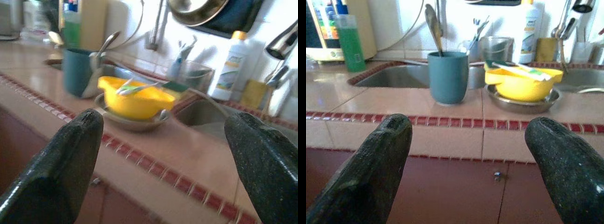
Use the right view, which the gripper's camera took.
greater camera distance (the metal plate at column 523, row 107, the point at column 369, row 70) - The point at column 369, row 70.
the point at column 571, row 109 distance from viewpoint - 34.9cm.
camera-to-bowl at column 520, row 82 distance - 31.5cm.
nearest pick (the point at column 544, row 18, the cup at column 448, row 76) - The cup at column 448, row 76.
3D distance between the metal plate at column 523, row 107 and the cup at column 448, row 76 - 14.4cm.
